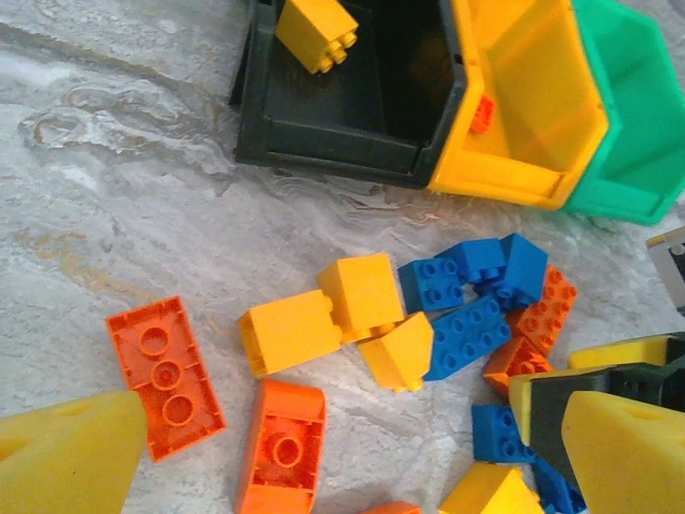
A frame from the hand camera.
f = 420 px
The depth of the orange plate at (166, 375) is 18.5 centimetres.
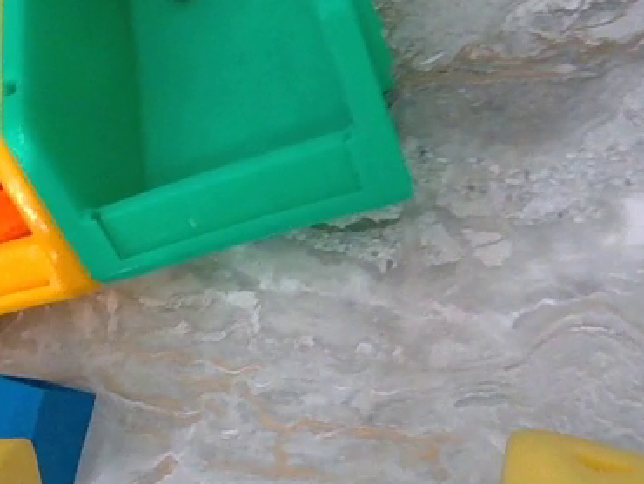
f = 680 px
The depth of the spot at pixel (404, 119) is 25.7 centimetres.
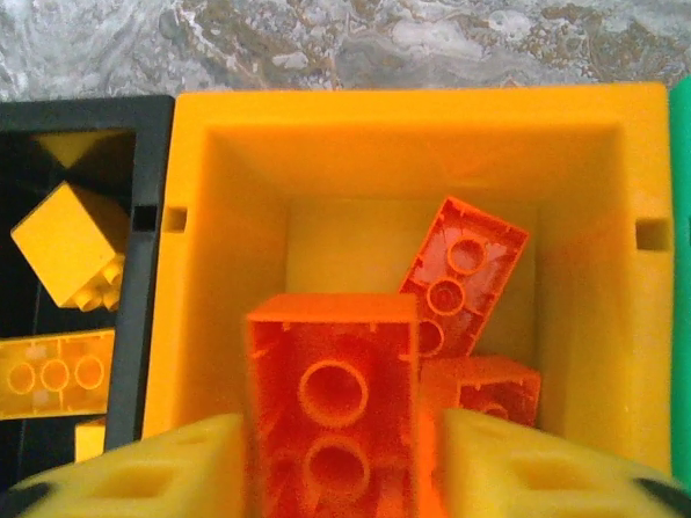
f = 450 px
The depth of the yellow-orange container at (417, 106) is 11.0 centimetres.
